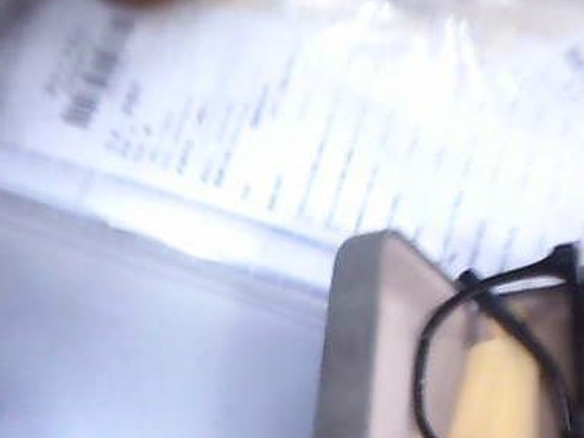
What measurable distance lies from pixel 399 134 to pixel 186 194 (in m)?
0.079

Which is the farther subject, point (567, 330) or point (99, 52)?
point (99, 52)

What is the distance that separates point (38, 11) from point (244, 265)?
0.412 ft

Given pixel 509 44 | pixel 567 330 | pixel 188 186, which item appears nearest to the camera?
pixel 567 330

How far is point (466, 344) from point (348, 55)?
11.8cm

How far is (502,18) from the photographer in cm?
28.8

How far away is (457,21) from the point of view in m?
0.285

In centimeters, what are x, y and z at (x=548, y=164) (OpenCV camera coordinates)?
(9.2, -1.9, 26.2)

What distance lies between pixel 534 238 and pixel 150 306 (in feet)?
0.438

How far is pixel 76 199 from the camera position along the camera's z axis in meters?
0.245

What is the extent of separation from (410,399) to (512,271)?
0.066 metres

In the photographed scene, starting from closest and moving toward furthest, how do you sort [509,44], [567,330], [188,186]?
[567,330] < [188,186] < [509,44]

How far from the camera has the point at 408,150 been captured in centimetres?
26.0

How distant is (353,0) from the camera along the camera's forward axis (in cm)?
28.5

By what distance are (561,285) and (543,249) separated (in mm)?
32

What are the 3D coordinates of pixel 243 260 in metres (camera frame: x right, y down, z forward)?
(-0.017, 0.014, 0.241)

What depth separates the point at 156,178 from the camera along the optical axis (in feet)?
0.816

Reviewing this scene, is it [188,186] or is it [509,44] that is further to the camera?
[509,44]

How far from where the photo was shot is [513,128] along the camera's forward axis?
0.875 feet

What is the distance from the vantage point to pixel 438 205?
25.3 cm

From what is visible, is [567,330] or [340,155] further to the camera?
[340,155]

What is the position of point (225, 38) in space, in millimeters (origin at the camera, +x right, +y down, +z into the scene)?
(-25, -67, 273)

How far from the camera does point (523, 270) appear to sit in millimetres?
237
